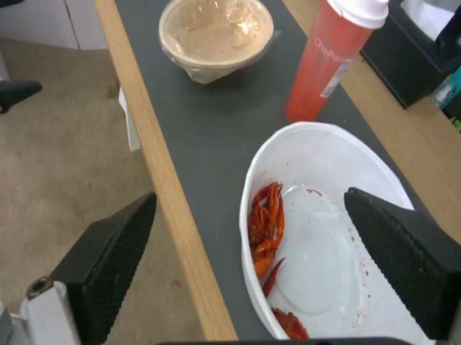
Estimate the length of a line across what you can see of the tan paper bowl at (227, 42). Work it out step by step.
Real size ~ 18.7 cm
Opposite edges: (160, 42), (270, 42)
Size in the image = 270 - 160 = 110 px
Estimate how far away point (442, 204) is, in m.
0.450
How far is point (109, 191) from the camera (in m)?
1.085
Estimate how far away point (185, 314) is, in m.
1.018
